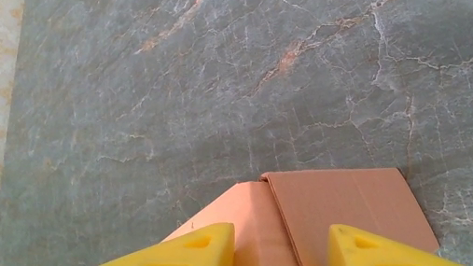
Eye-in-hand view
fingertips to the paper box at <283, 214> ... 0.7 cm
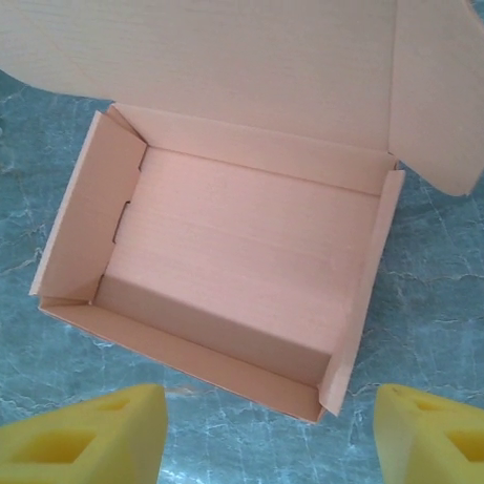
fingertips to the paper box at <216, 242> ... 13.9 cm
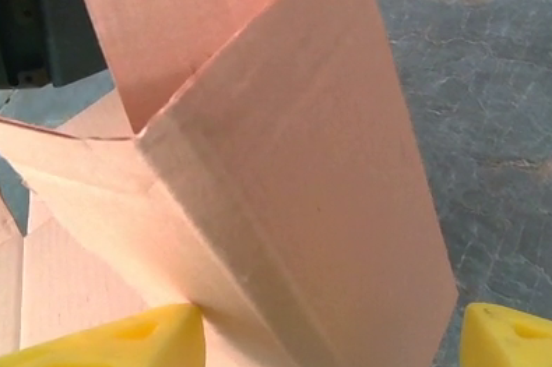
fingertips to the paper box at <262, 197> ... 3.4 cm
